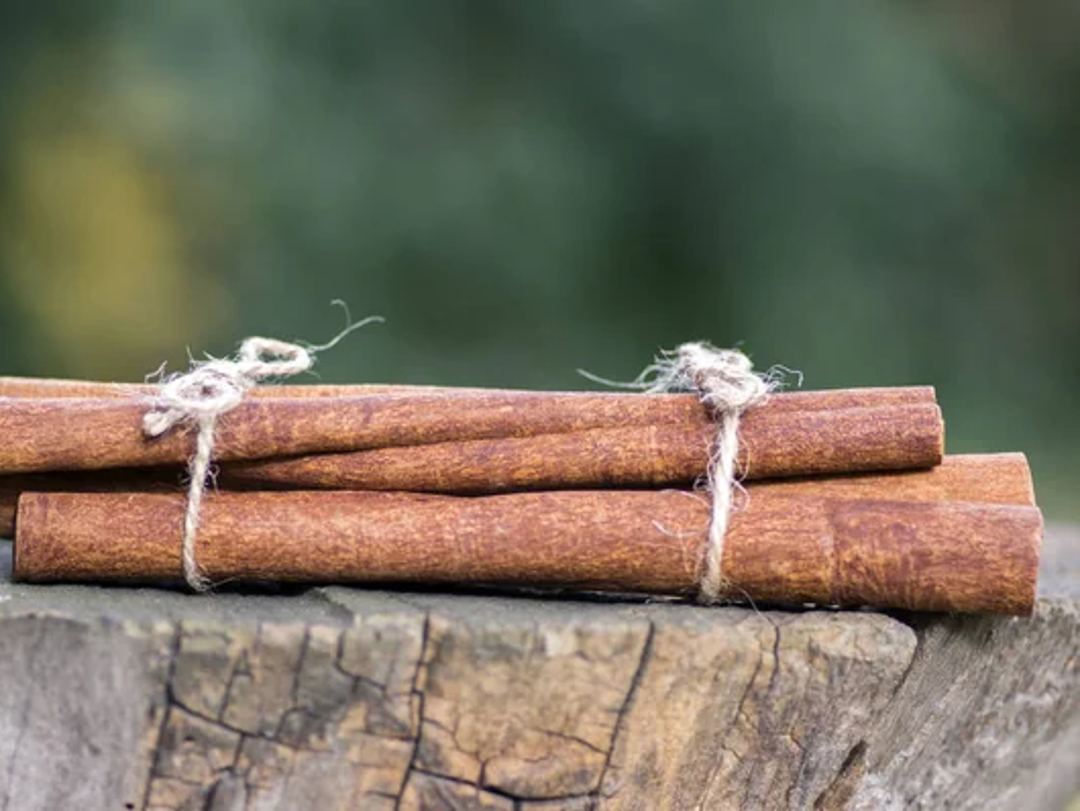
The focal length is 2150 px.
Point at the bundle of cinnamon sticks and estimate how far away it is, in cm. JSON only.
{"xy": [496, 490], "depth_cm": 17.1}
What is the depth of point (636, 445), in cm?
17.0
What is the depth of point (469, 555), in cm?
16.5
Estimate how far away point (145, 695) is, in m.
0.15
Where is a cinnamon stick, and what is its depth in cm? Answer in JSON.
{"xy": [883, 483], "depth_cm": 17.2}
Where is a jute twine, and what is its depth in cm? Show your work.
Pixel: (214, 402)
Endpoints: (184, 577), (335, 302)
Apparent span = √((335 - 184)² + (577 - 302)²) = 314 px
Actual span ≈ 2.5 cm
Depth = focal length × actual span / apparent span = 2150 × 2.5 / 314 = 17.1 cm
